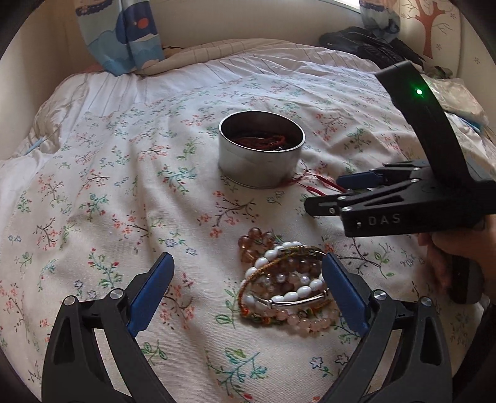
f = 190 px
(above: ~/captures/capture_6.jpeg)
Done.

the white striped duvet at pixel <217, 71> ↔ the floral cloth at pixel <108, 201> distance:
0.55 meters
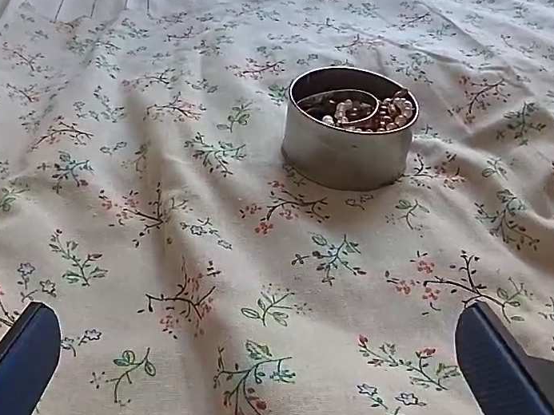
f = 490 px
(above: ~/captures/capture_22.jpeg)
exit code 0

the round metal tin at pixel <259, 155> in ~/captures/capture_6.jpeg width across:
0.09 meters
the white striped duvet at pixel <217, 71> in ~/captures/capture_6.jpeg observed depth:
0.53 meters
